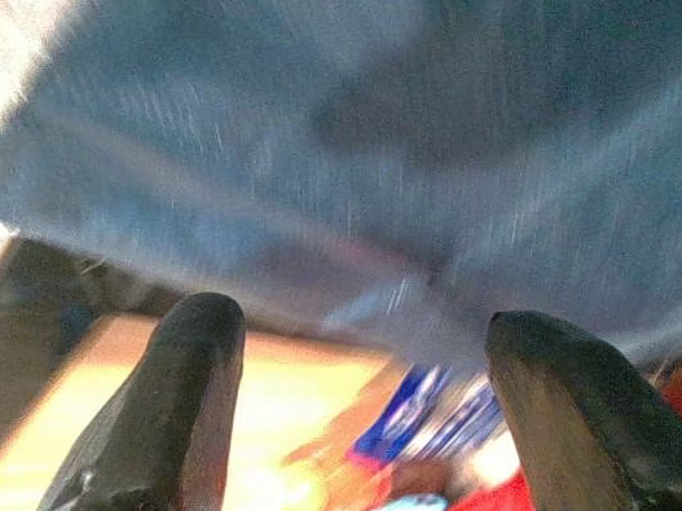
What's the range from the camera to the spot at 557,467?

I'd say 0.075 meters.

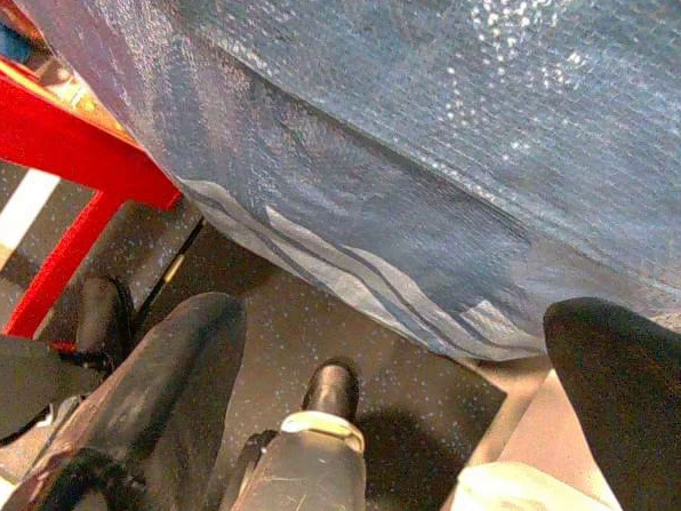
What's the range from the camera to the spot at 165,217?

I'd say 0.659 meters.

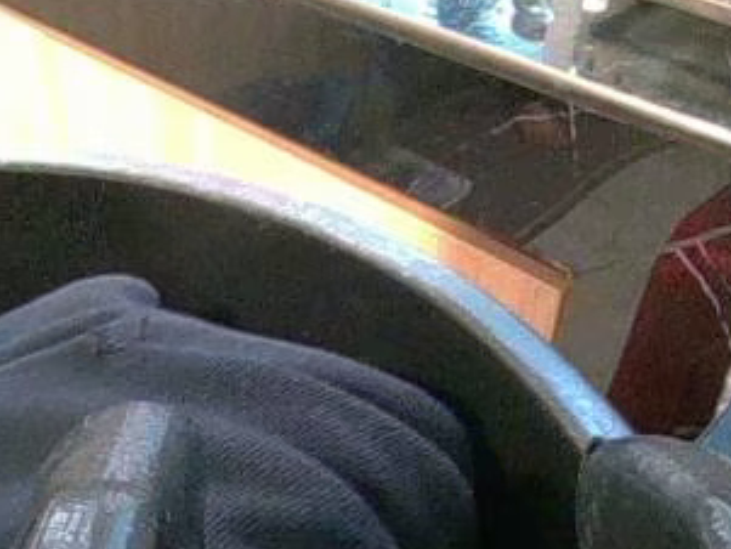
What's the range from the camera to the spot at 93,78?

I'd say 0.800 meters.

